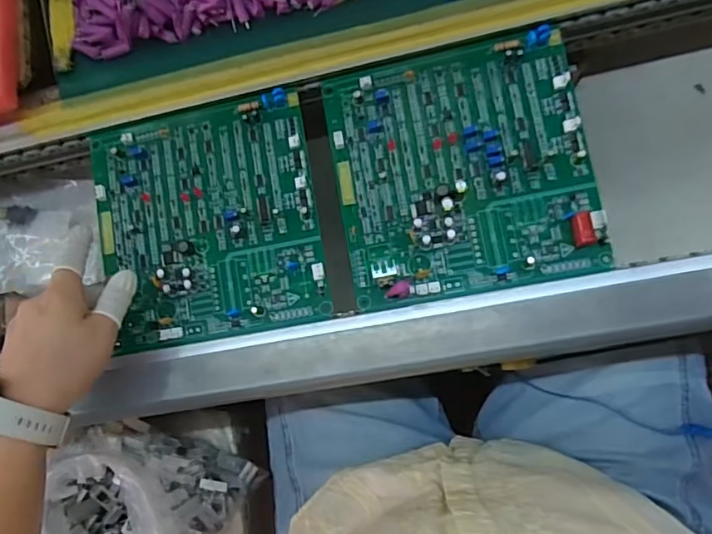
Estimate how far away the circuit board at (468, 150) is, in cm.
39.8
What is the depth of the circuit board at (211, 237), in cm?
42.9
